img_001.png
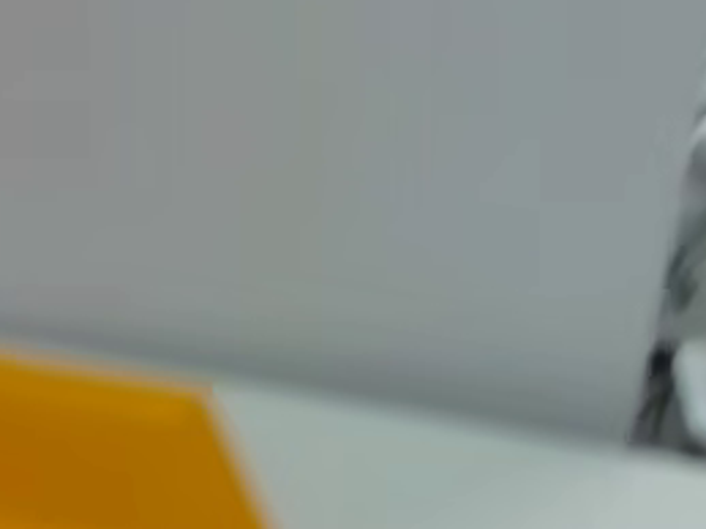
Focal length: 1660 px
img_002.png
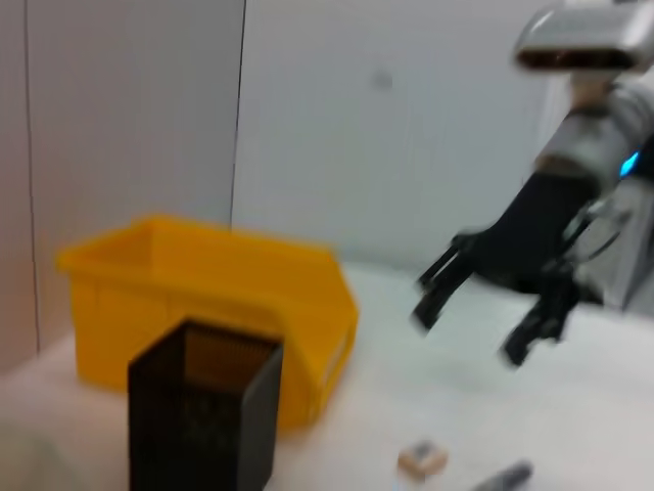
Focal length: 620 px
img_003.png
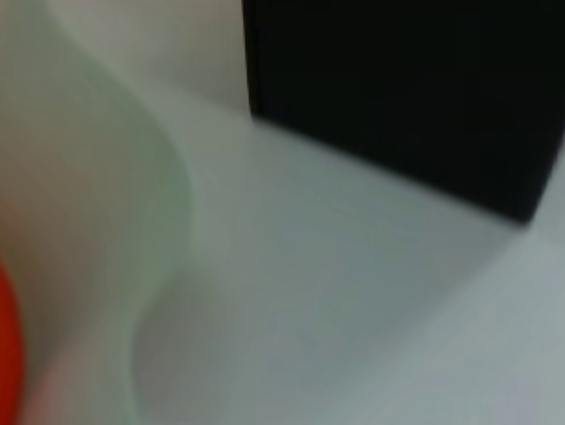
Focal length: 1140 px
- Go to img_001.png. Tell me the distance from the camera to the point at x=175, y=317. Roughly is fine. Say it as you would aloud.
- Eighty-nine centimetres.
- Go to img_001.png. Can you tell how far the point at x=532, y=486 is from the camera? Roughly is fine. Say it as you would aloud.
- Eighty-six centimetres.
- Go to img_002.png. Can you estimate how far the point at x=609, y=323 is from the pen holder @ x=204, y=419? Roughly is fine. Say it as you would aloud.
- Fifty-eight centimetres.
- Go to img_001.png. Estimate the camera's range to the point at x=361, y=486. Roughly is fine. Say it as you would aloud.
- Eighty-three centimetres.
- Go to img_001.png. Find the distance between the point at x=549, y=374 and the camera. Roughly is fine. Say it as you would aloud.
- Eighty-eight centimetres.
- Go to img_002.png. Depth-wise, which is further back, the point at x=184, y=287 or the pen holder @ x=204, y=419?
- The point at x=184, y=287.
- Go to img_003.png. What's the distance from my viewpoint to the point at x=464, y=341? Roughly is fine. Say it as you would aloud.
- Twenty-five centimetres.
